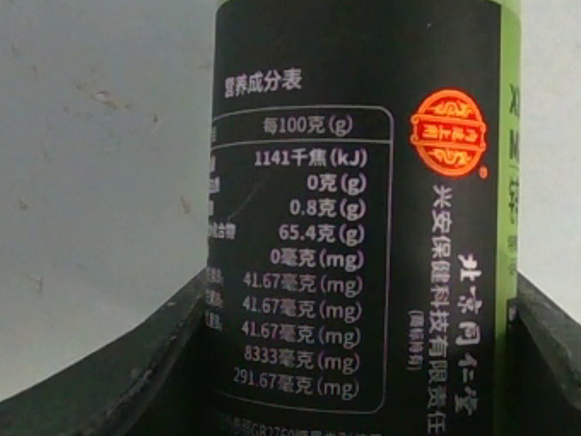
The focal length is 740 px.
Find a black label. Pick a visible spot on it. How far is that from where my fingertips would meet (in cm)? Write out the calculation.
Where the fingertips would meet: at (368, 288), depth ≈ 14.9 cm
Black label: at (352, 300), depth ≈ 9.6 cm
Ahead = object depth − fingertip depth = 9.6 − 14.9 = -5.3 cm
Right of the fingertips ≈ -0.1 cm
Down from the fingertips ≈ -0.5 cm
Total distance = √(ahead² + right² + down²) = √((-5.3)² + (-0.1)² + (-0.5)²) = 5.3 cm
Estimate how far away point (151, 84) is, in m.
0.164
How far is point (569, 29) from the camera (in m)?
0.179
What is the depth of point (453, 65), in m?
0.101
